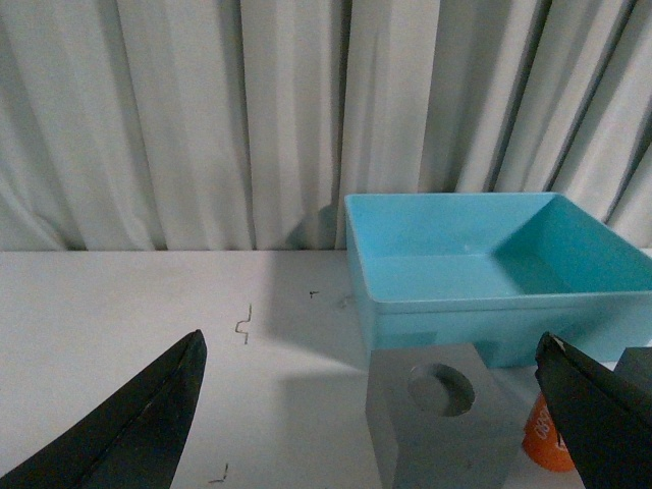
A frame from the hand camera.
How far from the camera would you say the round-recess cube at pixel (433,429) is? 28.0 cm.
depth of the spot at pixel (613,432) 7.6 cm.
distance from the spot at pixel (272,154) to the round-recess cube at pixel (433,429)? 38.9 cm.
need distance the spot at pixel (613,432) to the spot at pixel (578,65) 54.9 cm.
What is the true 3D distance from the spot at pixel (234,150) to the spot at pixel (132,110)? 13.5 cm.
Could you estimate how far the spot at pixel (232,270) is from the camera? 58.9 cm.
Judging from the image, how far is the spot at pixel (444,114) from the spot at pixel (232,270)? 36.2 cm.
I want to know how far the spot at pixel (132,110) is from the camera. 51.6 cm.
